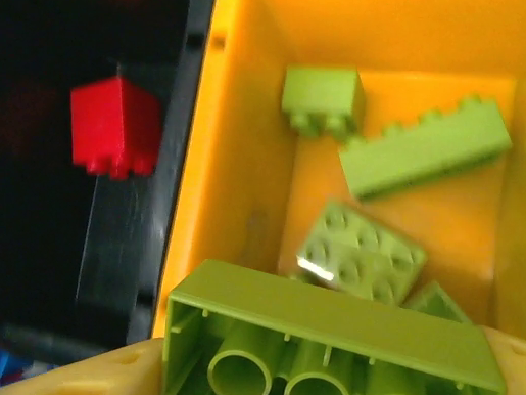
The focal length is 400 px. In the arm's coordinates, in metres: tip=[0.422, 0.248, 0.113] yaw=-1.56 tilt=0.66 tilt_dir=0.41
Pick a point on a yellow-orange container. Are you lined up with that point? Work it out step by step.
Yellow-orange container: pixel (516, 30)
Spot straight below the gripper: (311, 357)
Error right in the picture ≈ 0.061 m
Error up in the picture ≈ 0.101 m
Picture right, in the arm's axes = (cos(yaw), sin(yaw)) = (cos(-1.56), sin(-1.56)) = (0.011, -1.000)
Picture up, in the arm's axes = (-sin(yaw), cos(yaw)) = (1.000, 0.011)
Move = error right * picture right + error up * picture up = 0.061 * (0.011, -1.000) + 0.101 * (1.000, 0.011) = (0.102, -0.060) m
New position = tip + move = (0.422, 0.248) + (0.102, -0.060) = (0.524, 0.188) m
Distance to move = sqrt(0.102^2 + (-0.060)^2) = 0.118 m
Lined up (within 0.02 m)? 0.118 >= 0.02, so no
